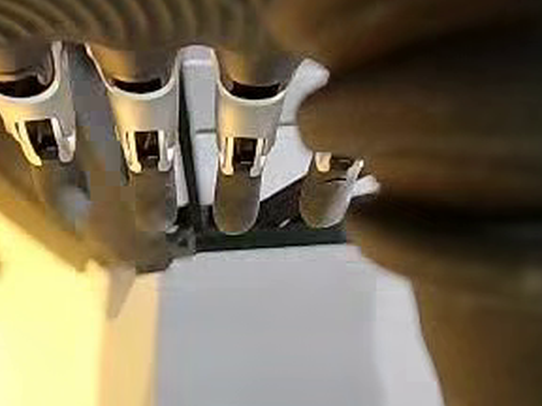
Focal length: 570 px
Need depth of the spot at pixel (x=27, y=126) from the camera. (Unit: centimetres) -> 12.7 centimetres.
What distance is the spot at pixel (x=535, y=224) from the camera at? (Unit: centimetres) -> It's roughly 5.4 centimetres from the lens.
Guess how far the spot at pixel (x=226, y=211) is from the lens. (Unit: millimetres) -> It's roughly 173 millimetres from the lens.
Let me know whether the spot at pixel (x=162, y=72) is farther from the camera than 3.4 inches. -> yes
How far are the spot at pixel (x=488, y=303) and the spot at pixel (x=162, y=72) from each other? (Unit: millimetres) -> It's about 94 millimetres.
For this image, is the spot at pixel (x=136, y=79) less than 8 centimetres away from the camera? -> no
